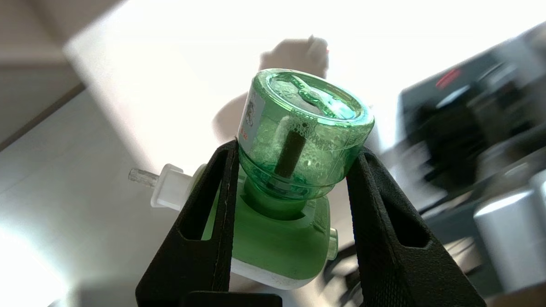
[request] distance from camera to the spot at 506,264, in inches?
[reply] 16.1
[request] Find the depth of the spot at 143,53. Measure in inches.
[reply] 12.1
[request] Which one is more distant from the lens: the spot at 247,167 or the spot at 196,38?
[reply] spot at 196,38
[request] What distance separates the spot at 75,38 from the camera, in inches?
[reply] 12.1
[request] What's the spatial distance between the spot at 75,38 and the spot at 247,167, in inches?
[reply] 11.7
